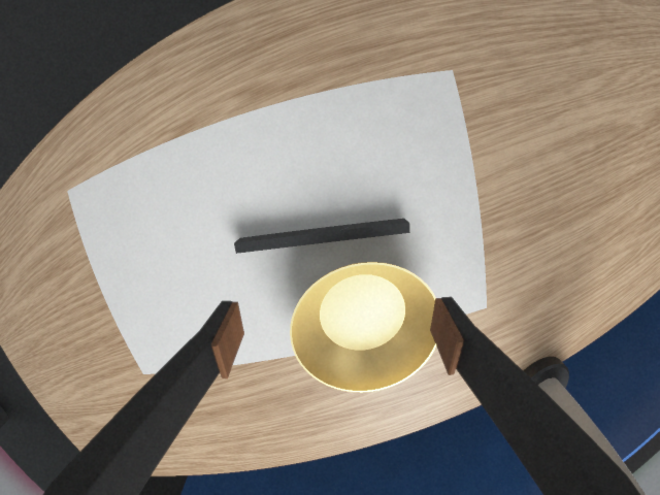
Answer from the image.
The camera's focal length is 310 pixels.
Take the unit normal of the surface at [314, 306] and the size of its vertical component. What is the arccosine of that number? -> 51 degrees.
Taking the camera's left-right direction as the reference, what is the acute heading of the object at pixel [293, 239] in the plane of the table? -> 7 degrees.
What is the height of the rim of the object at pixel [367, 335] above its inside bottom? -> 4 cm.
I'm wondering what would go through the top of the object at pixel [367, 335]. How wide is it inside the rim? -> 12 cm.
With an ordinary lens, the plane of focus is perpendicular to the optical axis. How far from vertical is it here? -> 74 degrees.
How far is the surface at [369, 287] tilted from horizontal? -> 0 degrees.
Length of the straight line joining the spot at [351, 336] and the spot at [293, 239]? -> 11 cm.
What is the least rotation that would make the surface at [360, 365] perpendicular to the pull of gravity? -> 53 degrees.
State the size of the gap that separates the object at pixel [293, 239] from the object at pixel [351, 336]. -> 2 cm.
